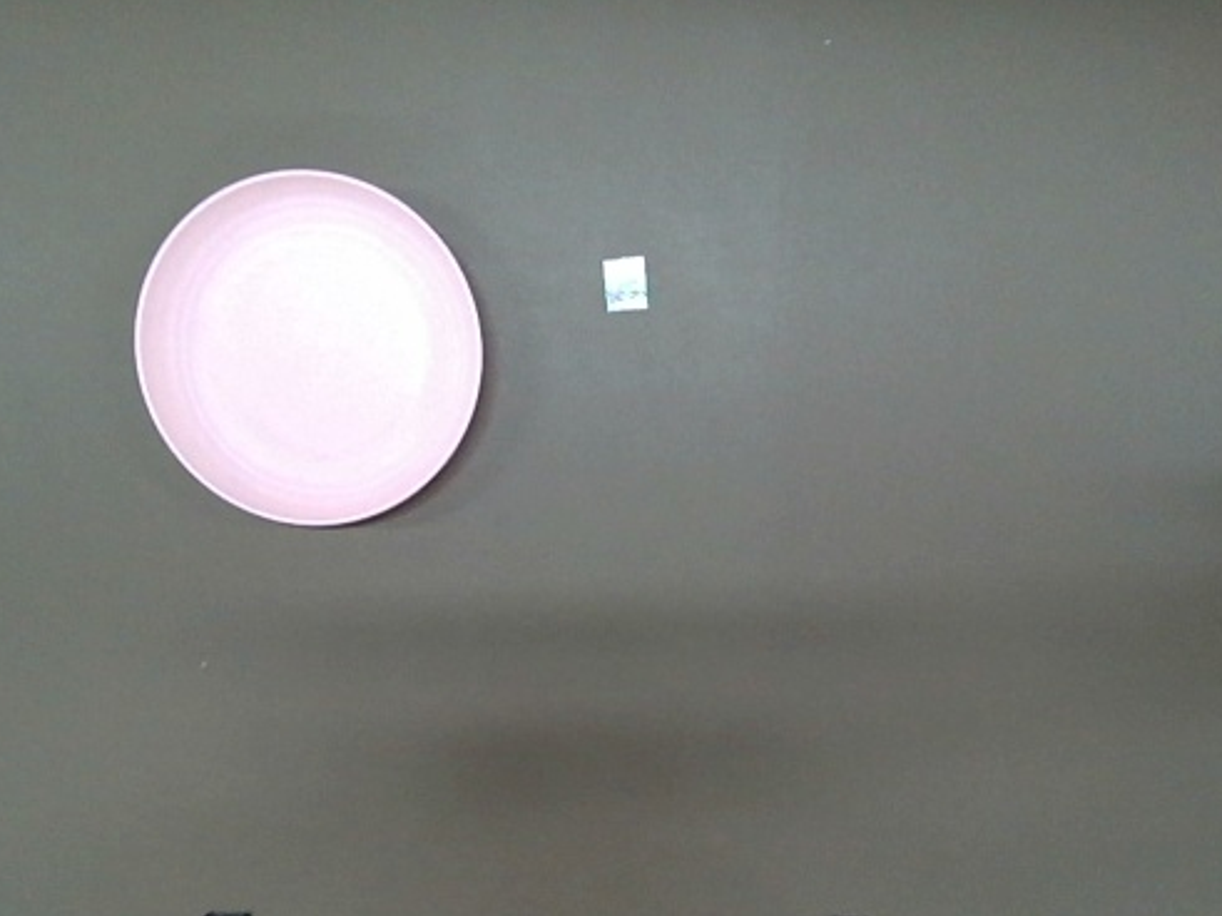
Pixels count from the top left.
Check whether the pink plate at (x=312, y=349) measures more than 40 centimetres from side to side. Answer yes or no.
No
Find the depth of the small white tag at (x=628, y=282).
Depth: 56.1 centimetres.
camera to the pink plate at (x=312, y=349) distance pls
Looks like 56.7 centimetres.
